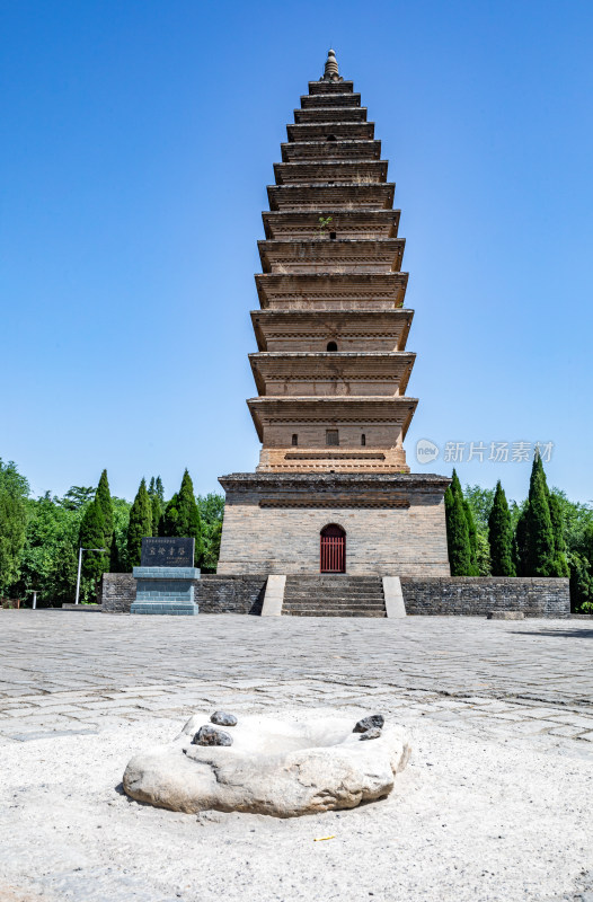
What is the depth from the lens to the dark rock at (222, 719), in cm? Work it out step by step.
Edges: (210, 715), (237, 722)
Actual span parallel to the image plane ≈ 13.5 cm
Span in pixels = √((237 - 210)² + (722 - 715)²) = 28 px
Focal length ≈ 650 px
Depth = focal length × actual span / span in pixels = 650 × 13.5 / 28 = 313.4 cm
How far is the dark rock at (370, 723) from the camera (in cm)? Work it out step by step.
Edges: (353, 728), (384, 720)
Actual span parallel to the image plane ≈ 15.1 cm
Span in pixels = √((384 - 353)² + (728 - 720)²) = 32 px
Depth = focal length × actual span / span in pixels = 650 × 15.1 / 32 = 306.7 cm
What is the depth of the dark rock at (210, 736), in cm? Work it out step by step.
Edges: (192, 740), (232, 740)
Actual span parallel to the image plane ≈ 17.3 cm
Span in pixels = 232 - 192 = 40 px
Depth = focal length × actual span / span in pixels = 650 × 17.3 / 40 = 281.1 cm
